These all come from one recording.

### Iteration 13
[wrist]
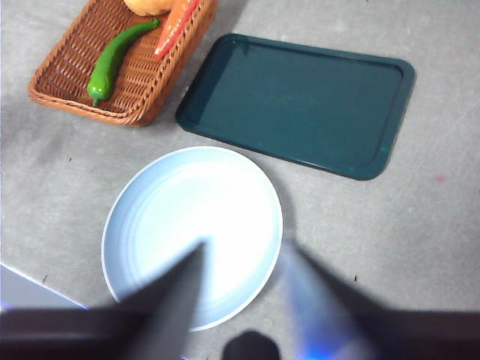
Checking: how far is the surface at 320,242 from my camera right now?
34.2 centimeters
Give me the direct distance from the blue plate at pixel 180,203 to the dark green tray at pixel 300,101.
18.9 centimeters
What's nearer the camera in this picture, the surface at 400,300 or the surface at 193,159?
the surface at 400,300

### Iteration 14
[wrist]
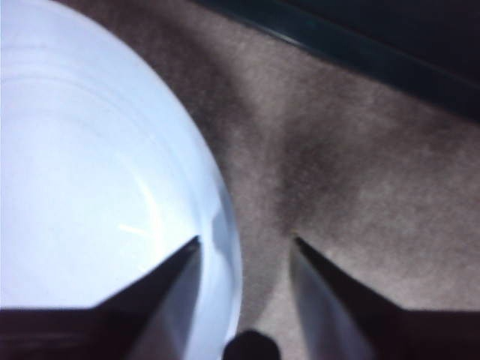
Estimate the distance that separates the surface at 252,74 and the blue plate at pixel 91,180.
7.6 centimeters
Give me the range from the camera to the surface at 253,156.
13.2 centimeters
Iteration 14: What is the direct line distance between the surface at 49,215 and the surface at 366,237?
12.9 centimeters

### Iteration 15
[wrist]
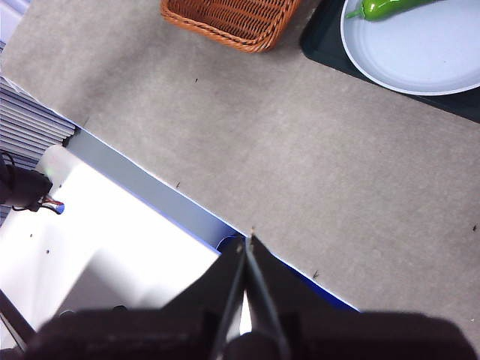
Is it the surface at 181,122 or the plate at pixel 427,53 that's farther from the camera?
the surface at 181,122

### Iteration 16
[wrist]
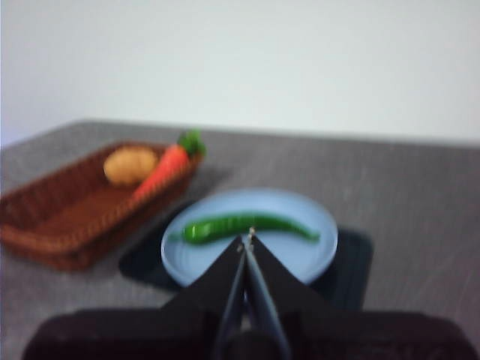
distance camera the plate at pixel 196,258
39.6 centimeters
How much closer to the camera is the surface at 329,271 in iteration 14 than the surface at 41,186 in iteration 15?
49.5 centimeters
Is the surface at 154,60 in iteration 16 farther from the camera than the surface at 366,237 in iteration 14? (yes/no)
yes
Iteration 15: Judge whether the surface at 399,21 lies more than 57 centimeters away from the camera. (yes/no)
no
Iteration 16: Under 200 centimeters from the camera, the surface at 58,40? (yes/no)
yes
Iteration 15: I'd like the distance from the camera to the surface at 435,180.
34.7 centimeters
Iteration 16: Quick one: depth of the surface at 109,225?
37.7 centimeters
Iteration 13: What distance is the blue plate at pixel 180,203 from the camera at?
39.5 centimeters
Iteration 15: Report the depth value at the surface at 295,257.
38.3 centimeters
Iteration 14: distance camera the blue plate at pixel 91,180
13.6 centimeters
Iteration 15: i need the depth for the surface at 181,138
48.1 centimeters
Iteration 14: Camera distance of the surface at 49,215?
14.3 centimeters
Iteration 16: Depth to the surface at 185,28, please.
77.8 centimeters
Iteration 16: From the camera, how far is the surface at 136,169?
54.0 centimeters
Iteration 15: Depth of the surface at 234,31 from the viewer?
48.0 centimeters
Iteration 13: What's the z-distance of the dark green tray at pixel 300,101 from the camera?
41.3 centimeters
